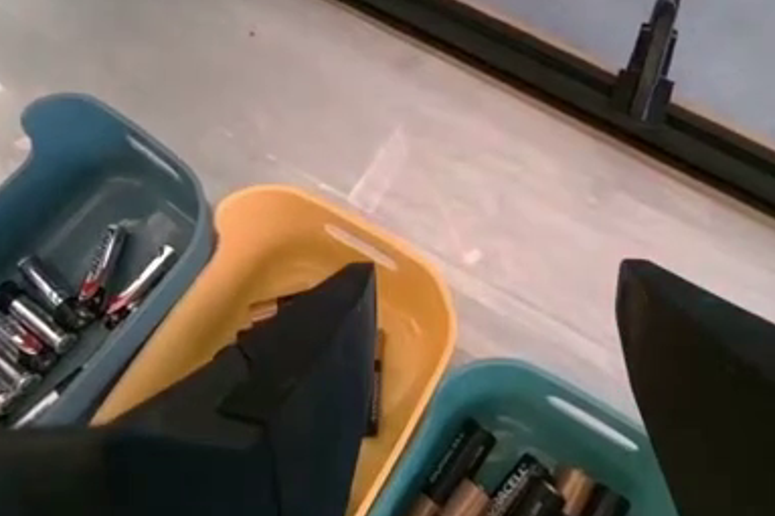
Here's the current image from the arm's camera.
does the blue tray @ (x=100, y=177) fall within 40 cm of gripper tips
True or false?

True.

Is the separation between the orange tray @ (x=288, y=237) and the tool tip below 11 cm? True or false?

False.

